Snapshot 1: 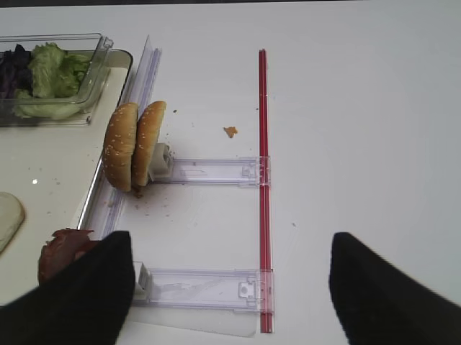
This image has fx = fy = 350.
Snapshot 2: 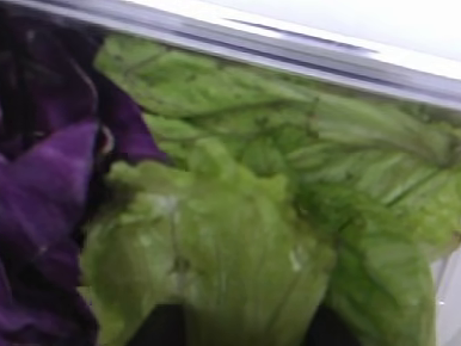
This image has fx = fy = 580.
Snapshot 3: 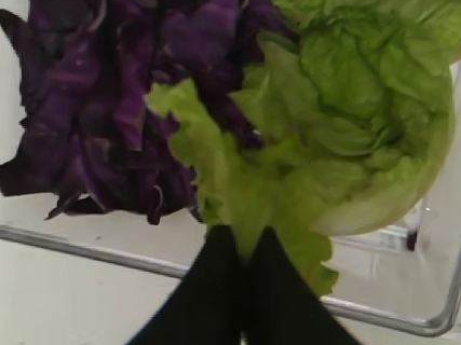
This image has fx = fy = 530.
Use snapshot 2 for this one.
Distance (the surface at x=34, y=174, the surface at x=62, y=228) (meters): 0.014
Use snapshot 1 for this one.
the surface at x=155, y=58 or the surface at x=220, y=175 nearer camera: surface at x=220, y=175
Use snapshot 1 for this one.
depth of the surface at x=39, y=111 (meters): 0.454
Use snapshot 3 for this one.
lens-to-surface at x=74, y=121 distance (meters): 0.221
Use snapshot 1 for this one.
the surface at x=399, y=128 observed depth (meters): 0.441
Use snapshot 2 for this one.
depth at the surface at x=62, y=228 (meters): 0.133
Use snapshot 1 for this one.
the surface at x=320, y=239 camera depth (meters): 0.358
